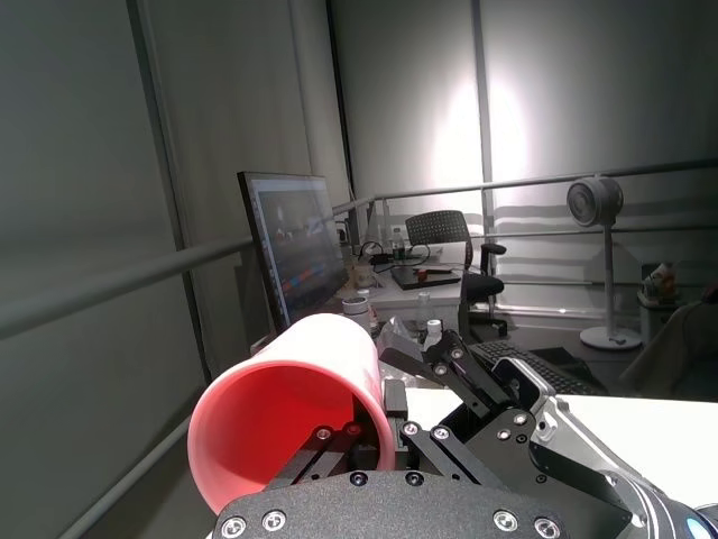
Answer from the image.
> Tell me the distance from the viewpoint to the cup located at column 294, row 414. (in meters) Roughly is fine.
0.2 m
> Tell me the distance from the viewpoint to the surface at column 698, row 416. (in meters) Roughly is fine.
0.6 m
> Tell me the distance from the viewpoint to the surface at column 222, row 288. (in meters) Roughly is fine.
1.4 m
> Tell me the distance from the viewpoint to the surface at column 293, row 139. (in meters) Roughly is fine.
2.2 m
